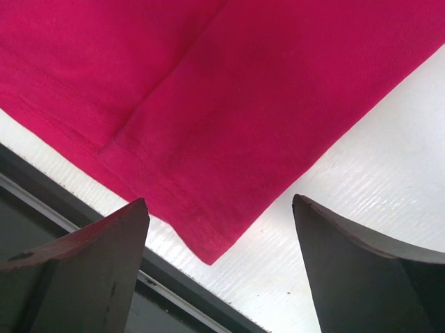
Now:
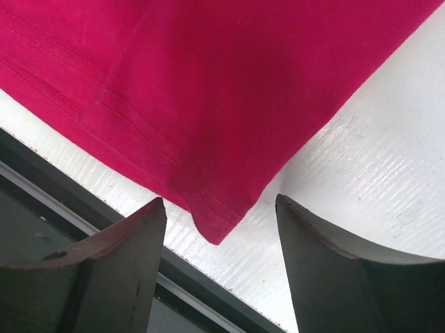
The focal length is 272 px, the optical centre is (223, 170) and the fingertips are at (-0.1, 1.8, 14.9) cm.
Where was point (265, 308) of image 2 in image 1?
[259, 318]
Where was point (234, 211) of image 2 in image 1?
[224, 238]
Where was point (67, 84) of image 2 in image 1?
[94, 133]
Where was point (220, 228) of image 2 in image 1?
[212, 251]
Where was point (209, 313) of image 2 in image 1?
[211, 324]
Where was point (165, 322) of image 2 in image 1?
[170, 331]
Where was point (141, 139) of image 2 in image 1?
[146, 173]
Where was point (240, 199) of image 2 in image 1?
[231, 227]
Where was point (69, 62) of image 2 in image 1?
[97, 115]
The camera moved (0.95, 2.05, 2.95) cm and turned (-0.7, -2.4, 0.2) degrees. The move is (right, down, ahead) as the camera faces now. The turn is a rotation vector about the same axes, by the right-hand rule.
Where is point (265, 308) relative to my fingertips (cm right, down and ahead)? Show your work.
In image 1: (259, 318)
Lens distortion: small
With the camera's turn undone = (259, 318) rotated by (0.7, 2.4, -0.2) degrees = (271, 315)
Shift in y = 315 − 308 = 7 px, too small to triangulate
Depth ≈ 18.6 cm
Right of the camera = (x − centre x) × depth / focal length = (265 − 223) × 18.6 / 272 = 2.9 cm
Down from the camera = (y − centre y) × depth / focal length = (308 − 170) × 18.6 / 272 = 9.4 cm
Offset = (right, down, depth) − fingertips = (2.9, 9.4, 18.6) − (-0.1, 1.8, 14.9) = (3.0, 7.6, 3.7) cm
Would the fingertips close on that exact spot? no
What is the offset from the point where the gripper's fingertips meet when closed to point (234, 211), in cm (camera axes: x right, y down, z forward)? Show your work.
In image 1: (224, 238)
Lens distortion: small
With the camera's turn undone = (224, 238) rotated by (0.7, 2.4, -0.2) degrees = (236, 235)
Shift in y = 235 − 211 = 24 px
Pixels from centre = 235 − 170 = 65 px
Depth = (focal length × move down − pixels from centre × move ahead) / shift = (272 × 2.05 − 65 × 2.95) / 24 = (557.6 − 191.75) / 24 = 365.85 / 24 = 15.2 cm
Right of the camera = (x − centre x) × depth / focal length = (234 − 223) × 15.2 / 272 = 0.6 cm
Down from the camera = (y − centre y) × depth / focal length = (211 − 170) × 15.2 / 272 = 2.3 cm
Offset = (right, down, depth) − fingertips = (0.6, 2.3, 15.2) − (-0.1, 1.8, 14.9) = (0.7, 0.5, 0.3) cm
Would the fingertips close on that exact spot? yes
